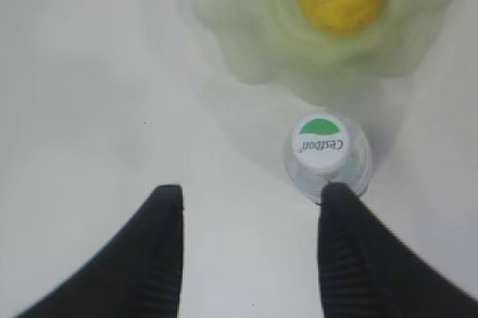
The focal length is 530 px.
The TCP must translate sideways to align with the bottle cap, by 4.0 cm right.
The fingertips would draw level with the bottle cap after a forward move of 15.9 cm.
